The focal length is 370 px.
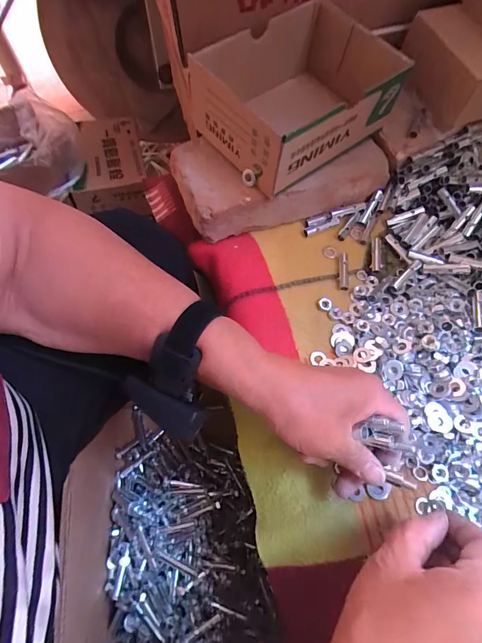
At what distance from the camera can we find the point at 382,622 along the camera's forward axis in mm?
192

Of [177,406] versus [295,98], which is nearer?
[177,406]

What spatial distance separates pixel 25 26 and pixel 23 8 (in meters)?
0.064

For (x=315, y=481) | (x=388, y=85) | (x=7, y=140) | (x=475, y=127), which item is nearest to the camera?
(x=315, y=481)

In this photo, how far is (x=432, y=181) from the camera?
0.429 meters

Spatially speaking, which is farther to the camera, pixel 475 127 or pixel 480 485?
pixel 475 127

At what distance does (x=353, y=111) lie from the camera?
34.9cm

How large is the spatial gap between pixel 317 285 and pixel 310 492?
0.204m

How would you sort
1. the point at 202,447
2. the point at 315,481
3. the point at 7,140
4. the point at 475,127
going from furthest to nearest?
the point at 7,140
the point at 202,447
the point at 475,127
the point at 315,481

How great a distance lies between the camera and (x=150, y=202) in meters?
0.474

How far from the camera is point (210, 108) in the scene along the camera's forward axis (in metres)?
0.374

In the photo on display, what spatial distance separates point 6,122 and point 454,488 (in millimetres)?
773

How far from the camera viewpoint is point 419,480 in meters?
0.306

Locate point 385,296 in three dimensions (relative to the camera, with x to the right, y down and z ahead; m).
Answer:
(0.158, -0.027, 0.404)

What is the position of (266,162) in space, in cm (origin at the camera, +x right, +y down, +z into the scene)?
(2.3, -14.9, 34.5)

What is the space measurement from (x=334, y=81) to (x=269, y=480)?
464 mm

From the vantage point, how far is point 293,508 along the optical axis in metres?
0.299

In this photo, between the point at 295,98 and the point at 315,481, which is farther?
the point at 295,98

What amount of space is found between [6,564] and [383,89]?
484mm

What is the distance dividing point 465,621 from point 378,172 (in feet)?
1.323

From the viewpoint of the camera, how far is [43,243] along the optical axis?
0.280 meters

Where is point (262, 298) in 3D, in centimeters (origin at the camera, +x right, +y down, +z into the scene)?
(2.2, -2.4, 38.0)

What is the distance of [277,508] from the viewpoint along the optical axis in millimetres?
306
